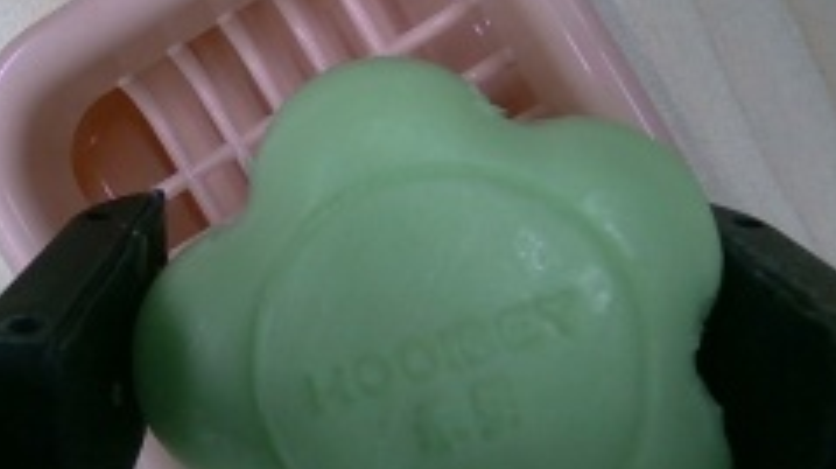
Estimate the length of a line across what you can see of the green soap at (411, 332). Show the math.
True size ≈ 5.4 cm
Edge pixels: (138, 332), (697, 332)
Apparent size = 697 − 138 = 559 px
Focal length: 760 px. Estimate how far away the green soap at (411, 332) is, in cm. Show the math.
Distance = focal length × true size ÷ apparent size = 760 × 5.4 ÷ 559 = 7.3 cm
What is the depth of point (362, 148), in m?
0.070
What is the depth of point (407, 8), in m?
0.117
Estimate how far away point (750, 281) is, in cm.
7.5
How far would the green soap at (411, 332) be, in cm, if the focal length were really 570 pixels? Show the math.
Distance = focal length × true size ÷ apparent size = 570 × 5.4 ÷ 559 = 5.5 cm
